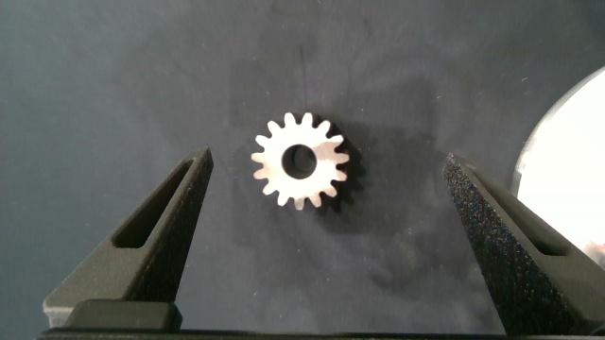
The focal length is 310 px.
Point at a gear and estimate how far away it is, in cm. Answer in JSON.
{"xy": [301, 136], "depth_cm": 13.0}
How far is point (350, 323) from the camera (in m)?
0.167
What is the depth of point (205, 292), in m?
0.177
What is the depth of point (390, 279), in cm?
15.9
